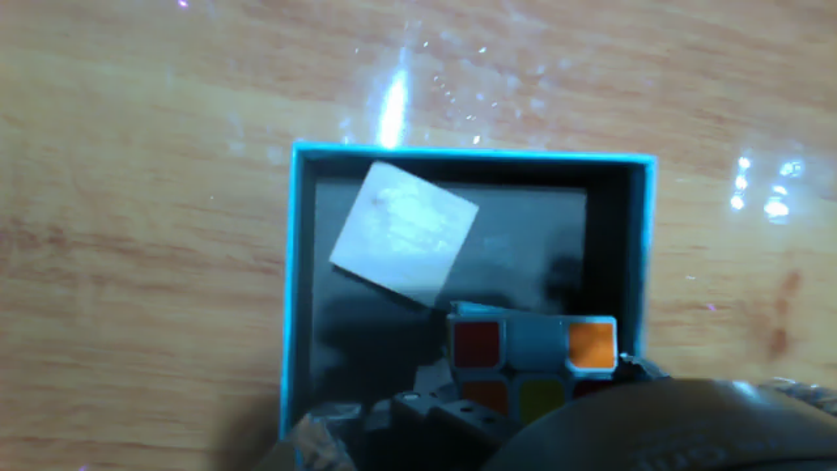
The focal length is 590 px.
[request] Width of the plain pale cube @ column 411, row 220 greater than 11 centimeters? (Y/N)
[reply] N.
